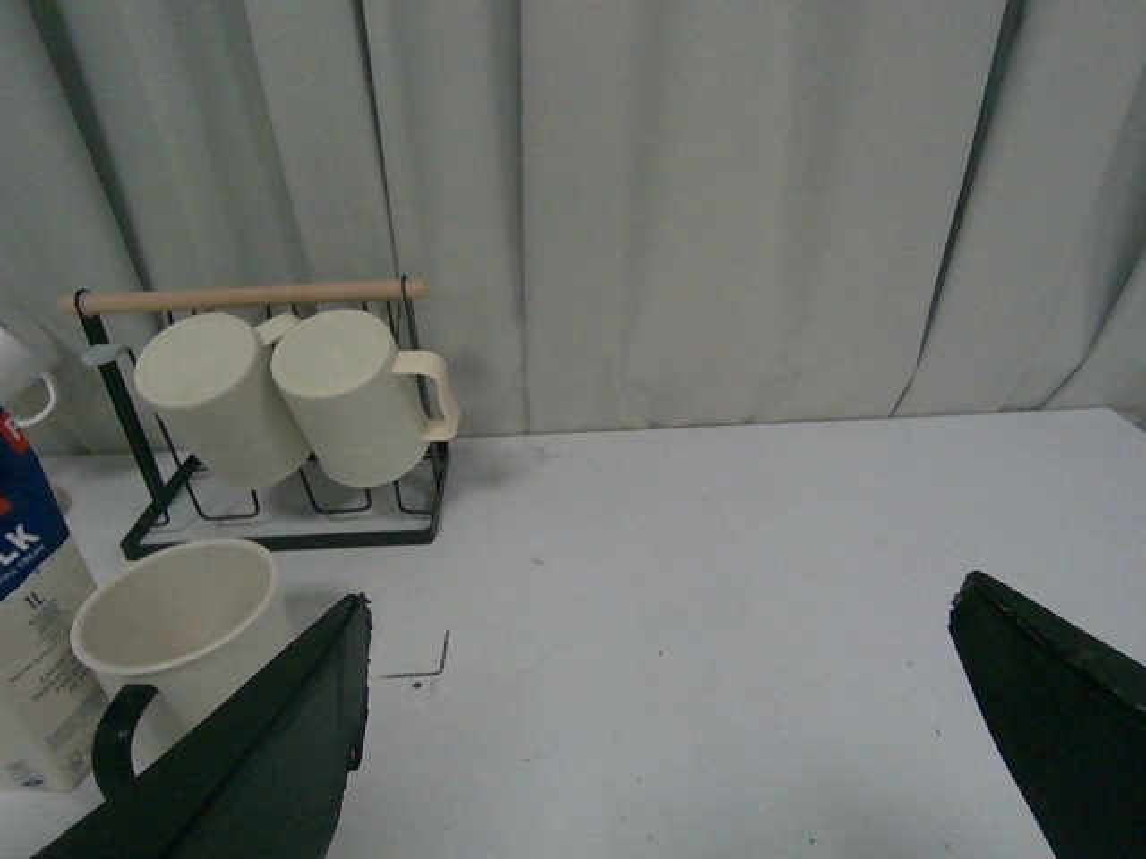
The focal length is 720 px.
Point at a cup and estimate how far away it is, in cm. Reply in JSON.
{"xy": [344, 376], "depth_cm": 42.0}
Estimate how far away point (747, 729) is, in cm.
37.9
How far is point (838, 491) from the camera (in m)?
0.562
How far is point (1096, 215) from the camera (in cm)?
53.2
